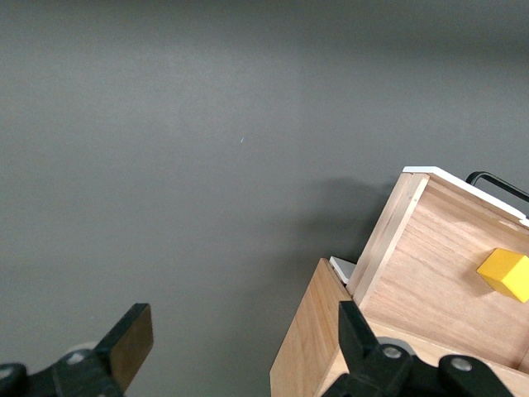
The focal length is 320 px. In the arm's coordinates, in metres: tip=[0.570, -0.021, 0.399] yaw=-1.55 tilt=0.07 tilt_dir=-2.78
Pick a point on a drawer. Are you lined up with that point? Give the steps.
Drawer: at (430, 273)
Going straight down, the gripper lands at: (256, 202)
Error right in the picture ≈ 0.263 m
Error up in the picture ≈ -0.097 m
Picture right, in the arm's axes = (cos(yaw), sin(yaw)) = (cos(-1.55), sin(-1.55)) = (0.021, -1.000)
Picture up, in the arm's axes = (-sin(yaw), cos(yaw)) = (1.000, 0.021)
Move = error right · picture right + error up · picture up = 0.263 · (0.021, -1.000) + (-0.097) · (1.000, 0.021) = (-0.091, -0.265) m
Target = tip + move = (0.570, -0.021) + (-0.091, -0.265) = (0.479, -0.286) m
Length of the move = √((-0.091)² + (-0.265)²) = 0.280 m
Lined up (within 0.02 m)? 0.280 ≥ 0.02, so no
